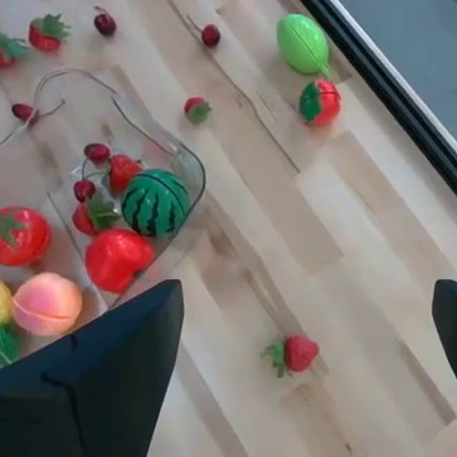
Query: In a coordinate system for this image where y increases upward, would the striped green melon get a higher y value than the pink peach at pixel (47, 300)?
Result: yes
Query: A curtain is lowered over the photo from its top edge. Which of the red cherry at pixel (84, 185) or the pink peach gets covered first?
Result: the red cherry
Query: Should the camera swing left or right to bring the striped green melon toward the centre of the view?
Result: left
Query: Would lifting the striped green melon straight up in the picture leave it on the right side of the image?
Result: no
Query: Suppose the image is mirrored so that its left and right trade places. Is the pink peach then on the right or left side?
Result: right
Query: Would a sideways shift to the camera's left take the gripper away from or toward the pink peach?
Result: toward
